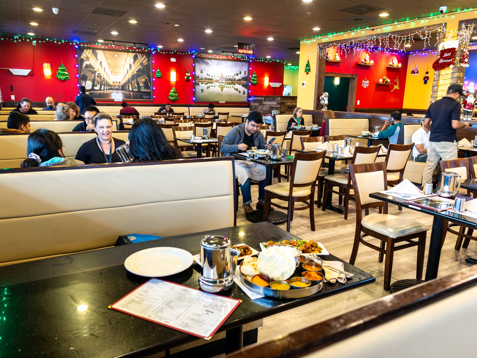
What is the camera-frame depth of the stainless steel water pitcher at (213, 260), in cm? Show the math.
Edges: (215, 235), (215, 292)
Real span across the line of sight ≈ 19.1 cm
Span in the image = 292 - 235 = 57 px
Focal length ≈ 340 px
Distance = focal length · real span / span in the image = 340 · 19.1 / 57 = 113.9 cm
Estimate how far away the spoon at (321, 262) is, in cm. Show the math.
Edges: (307, 254), (351, 277)
Real span across the line of sight ≈ 18.8 cm
Span in the image = √((351 - 307)² + (277 - 254)²) = 50 px
Distance = focal length · real span / span in the image = 340 · 18.8 / 50 = 127.8 cm
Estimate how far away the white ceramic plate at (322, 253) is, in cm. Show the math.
Edges: (259, 246), (325, 249)
Real span across the line of sight ≈ 27.5 cm
Span in the image = √((325 - 259)² + (249 - 246)²) = 66 px
Distance = focal length · real span / span in the image = 340 · 27.5 / 66 = 141.7 cm
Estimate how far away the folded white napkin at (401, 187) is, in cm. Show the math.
Edges: (380, 191), (423, 195)
Real span across the line of sight ≈ 33.0 cm
Span in the image = √((423 - 380)² + (195 - 191)²) = 43 px
Distance = focal length · real span / span in the image = 340 · 33.0 / 43 = 260.9 cm
